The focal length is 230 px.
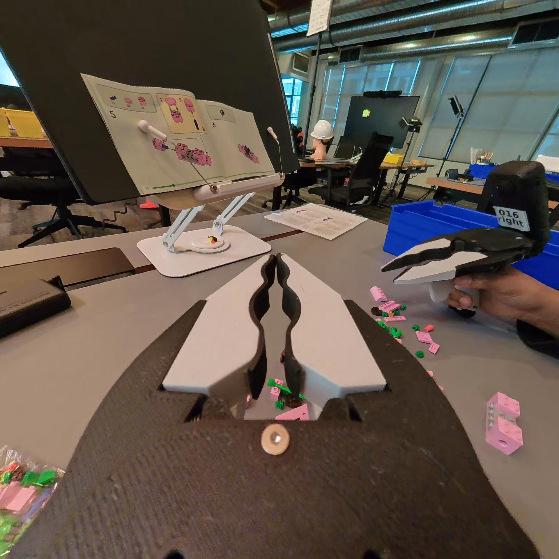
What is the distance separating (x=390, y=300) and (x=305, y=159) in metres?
2.33

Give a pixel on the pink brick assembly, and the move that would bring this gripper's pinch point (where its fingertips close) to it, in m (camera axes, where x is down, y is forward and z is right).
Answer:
(503, 423), offset (0.138, 0.048, 0.192)

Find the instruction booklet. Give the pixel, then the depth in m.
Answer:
[181,142], 0.271 m

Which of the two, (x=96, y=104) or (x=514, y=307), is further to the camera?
(x=514, y=307)

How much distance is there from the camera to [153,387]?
2.52 inches

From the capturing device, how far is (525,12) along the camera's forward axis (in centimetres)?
334.7

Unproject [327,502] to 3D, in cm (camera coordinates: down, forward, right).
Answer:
(4.0, 4.2, 0.9)

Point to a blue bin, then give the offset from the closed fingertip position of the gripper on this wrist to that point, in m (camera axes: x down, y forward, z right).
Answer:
[438,224], offset (-0.090, 0.289, 0.300)

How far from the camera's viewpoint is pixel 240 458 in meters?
0.05

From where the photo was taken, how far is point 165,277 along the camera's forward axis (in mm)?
368

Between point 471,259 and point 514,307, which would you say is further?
point 514,307

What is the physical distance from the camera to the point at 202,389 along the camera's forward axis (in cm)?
6.4

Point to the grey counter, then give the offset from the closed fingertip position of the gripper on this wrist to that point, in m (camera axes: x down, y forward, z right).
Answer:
(127, 326), offset (0.070, 0.120, -0.177)

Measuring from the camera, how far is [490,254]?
0.893ft

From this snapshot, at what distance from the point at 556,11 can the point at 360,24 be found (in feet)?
9.90

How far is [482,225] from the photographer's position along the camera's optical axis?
54.4 cm

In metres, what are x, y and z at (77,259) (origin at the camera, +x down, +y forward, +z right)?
(-0.032, 0.382, -0.328)

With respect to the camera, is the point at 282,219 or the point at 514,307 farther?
the point at 282,219

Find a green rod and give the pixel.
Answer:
(284,389)

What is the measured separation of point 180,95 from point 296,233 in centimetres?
37.1

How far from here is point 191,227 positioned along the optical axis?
549 millimetres

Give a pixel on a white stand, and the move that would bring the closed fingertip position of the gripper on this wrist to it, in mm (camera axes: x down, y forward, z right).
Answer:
(205, 248), offset (-45, 291, -139)

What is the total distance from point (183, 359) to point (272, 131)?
48.1 cm
